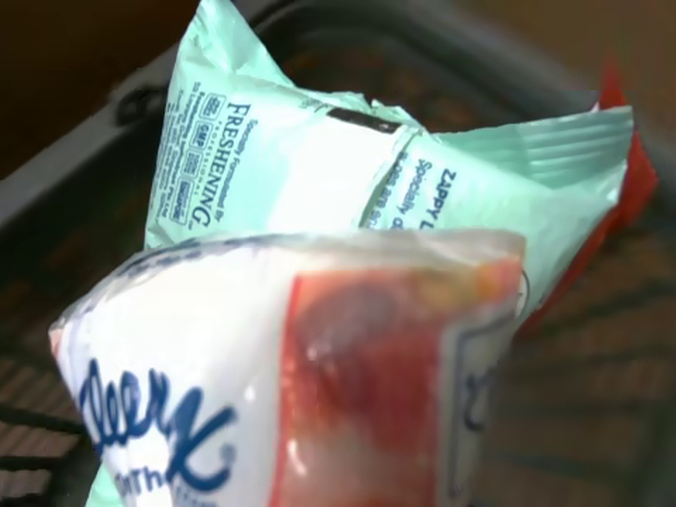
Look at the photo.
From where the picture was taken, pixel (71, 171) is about 7.9 inches away.
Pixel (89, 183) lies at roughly 8.3 inches from the camera.
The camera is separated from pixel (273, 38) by 10.0 inches.
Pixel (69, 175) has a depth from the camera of 7.9 inches.
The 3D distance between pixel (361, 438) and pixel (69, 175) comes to 7.7 inches.
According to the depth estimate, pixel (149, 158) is 9.0 inches from the camera.
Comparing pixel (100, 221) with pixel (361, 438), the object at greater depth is pixel (100, 221).
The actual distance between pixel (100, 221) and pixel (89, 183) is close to 0.9 inches.
